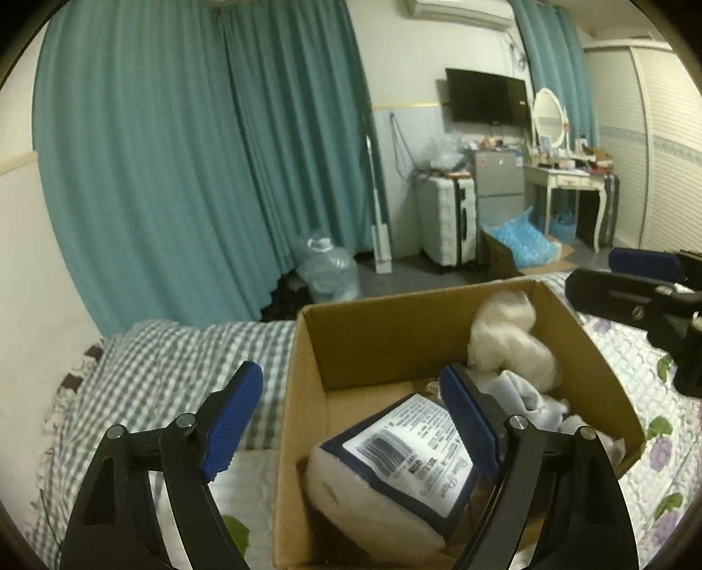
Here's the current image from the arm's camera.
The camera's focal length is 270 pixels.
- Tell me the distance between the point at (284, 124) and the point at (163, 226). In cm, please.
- The distance is about 127cm.
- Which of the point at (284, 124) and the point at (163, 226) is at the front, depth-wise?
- The point at (163, 226) is nearer.
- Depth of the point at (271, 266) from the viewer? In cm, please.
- Roughly 188cm from the viewpoint.
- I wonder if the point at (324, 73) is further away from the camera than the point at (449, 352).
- Yep
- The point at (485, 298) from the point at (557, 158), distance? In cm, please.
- It comes to 217cm.
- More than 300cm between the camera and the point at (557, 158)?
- Nope
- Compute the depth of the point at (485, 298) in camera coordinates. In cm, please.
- About 21cm.
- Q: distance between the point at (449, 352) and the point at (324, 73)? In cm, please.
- They're about 202cm apart.
